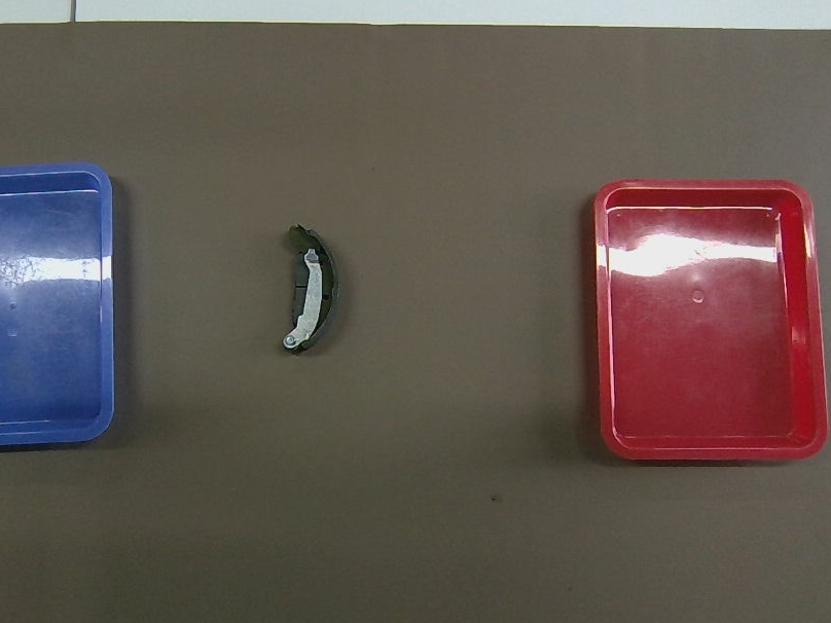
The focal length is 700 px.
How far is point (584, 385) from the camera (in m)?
0.848
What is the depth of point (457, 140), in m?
0.885
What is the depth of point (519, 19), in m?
0.902
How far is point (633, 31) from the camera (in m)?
0.902
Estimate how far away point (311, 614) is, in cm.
81.7
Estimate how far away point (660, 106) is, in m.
0.889
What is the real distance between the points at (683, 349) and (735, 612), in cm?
30.9
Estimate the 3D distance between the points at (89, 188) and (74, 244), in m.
0.071
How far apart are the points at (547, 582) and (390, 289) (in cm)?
39.1
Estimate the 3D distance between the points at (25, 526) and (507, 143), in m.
0.743
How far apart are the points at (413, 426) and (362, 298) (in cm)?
16.6
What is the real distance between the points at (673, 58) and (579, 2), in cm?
13.9
